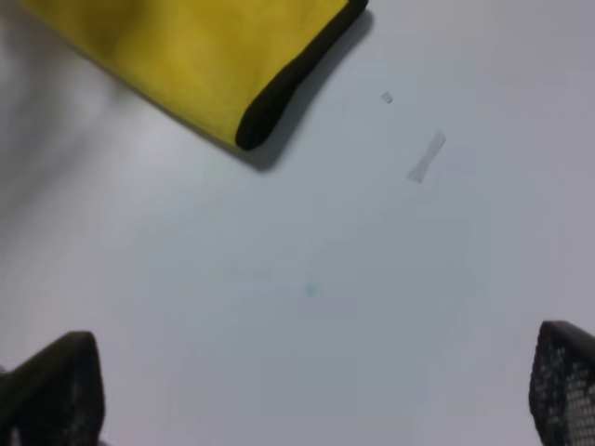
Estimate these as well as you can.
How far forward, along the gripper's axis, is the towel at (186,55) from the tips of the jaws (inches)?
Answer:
12.2 inches.
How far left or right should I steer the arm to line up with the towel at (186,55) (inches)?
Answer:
Estimate: 2.8 inches to the left.
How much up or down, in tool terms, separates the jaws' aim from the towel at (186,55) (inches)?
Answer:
About 1.2 inches up.
